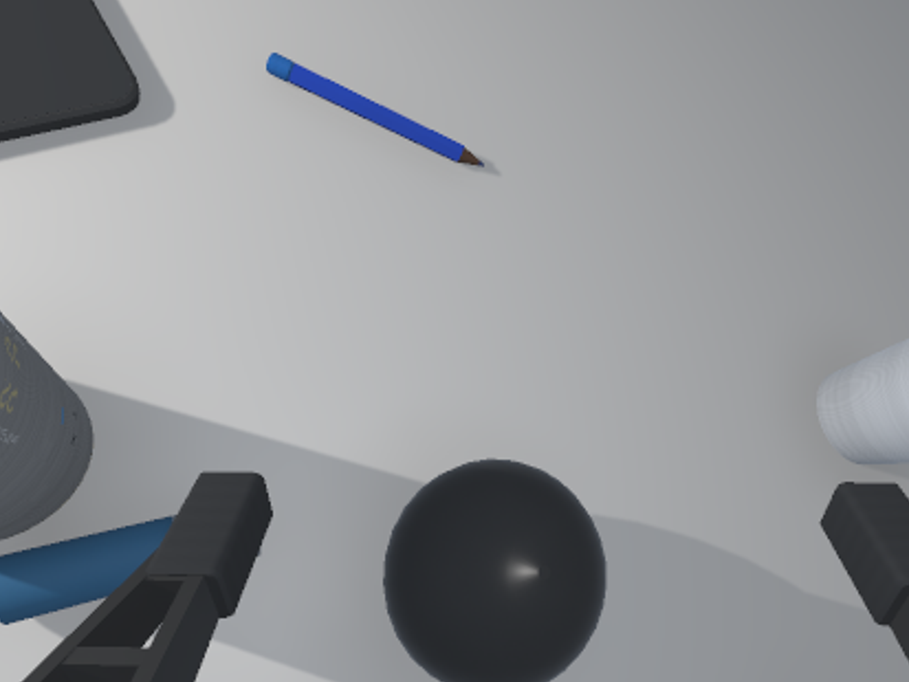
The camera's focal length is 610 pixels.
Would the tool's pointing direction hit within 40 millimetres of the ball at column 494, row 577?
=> No
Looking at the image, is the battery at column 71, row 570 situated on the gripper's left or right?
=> Left
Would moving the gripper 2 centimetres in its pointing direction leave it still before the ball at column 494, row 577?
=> Yes
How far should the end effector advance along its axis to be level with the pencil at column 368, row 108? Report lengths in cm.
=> 20.8 centimetres
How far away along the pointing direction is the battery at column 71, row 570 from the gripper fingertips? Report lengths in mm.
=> 40 millimetres
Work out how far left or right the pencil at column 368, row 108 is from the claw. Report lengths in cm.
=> Left by 6.2 centimetres
